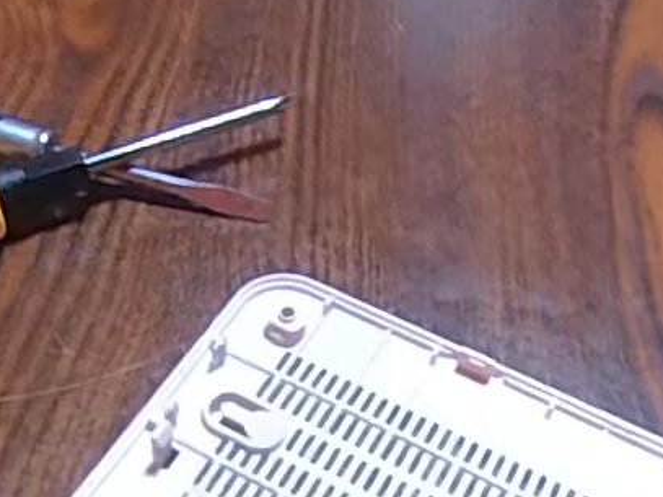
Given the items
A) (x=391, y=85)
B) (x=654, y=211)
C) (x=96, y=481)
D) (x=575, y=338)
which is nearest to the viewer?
(x=96, y=481)

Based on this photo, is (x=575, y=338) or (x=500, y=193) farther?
(x=500, y=193)

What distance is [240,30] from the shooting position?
30.3 centimetres

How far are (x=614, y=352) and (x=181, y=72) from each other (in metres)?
0.145

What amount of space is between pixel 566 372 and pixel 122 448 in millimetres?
99

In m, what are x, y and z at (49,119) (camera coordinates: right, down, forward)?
(-0.078, -0.036, 0.273)

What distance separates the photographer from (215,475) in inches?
7.85

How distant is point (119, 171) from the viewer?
0.252m

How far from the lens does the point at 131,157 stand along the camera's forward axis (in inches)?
9.87

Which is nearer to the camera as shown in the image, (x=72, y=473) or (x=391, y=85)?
(x=72, y=473)

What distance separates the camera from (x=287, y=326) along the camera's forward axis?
0.223 m

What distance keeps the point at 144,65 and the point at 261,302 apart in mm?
100

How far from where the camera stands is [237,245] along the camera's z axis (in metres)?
0.247

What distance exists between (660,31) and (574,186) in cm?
8.2

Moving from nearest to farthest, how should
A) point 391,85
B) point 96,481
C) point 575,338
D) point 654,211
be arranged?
point 96,481 → point 575,338 → point 654,211 → point 391,85

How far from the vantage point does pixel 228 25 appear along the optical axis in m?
0.304

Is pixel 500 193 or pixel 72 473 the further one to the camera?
pixel 500 193

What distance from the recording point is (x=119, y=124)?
0.900 ft

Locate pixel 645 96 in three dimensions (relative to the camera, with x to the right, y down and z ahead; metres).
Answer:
(0.093, -0.045, 0.295)

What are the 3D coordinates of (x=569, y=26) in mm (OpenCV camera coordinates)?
(76, -70, 317)

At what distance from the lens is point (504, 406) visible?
0.706 feet

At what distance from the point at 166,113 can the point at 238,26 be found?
0.144 feet
